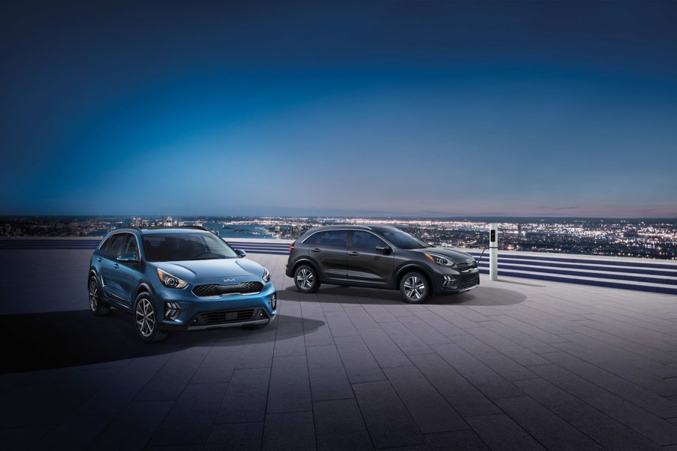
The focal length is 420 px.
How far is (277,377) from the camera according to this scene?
4.70m

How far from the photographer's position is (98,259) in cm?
776

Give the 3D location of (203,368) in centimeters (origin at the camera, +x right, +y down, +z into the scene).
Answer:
(-160, 171, 502)

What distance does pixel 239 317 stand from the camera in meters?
6.12

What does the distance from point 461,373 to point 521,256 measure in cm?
1209

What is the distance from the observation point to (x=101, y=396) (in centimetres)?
418

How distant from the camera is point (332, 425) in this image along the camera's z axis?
3.54 metres

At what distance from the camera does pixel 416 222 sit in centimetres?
1482

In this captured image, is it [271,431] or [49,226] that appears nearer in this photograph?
[271,431]

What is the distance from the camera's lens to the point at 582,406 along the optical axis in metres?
3.92

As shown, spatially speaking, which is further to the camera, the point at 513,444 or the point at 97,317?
the point at 97,317

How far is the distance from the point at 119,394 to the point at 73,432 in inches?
31.7

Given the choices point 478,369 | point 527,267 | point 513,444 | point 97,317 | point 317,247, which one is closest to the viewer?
point 513,444

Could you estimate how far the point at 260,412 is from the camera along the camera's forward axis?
3.80 meters

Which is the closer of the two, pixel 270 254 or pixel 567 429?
pixel 567 429

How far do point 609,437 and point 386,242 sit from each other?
20.6ft

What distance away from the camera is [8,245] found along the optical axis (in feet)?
93.6

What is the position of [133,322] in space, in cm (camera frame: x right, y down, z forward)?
(-361, 170, 741)

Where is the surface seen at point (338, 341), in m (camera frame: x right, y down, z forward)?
(-0.01, 1.69, 6.18)

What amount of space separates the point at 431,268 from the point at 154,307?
5370 mm

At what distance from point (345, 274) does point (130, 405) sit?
612 centimetres

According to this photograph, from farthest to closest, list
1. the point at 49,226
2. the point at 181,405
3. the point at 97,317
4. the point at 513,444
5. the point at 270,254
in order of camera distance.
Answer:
the point at 49,226, the point at 270,254, the point at 97,317, the point at 181,405, the point at 513,444

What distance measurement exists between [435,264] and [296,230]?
13.0m
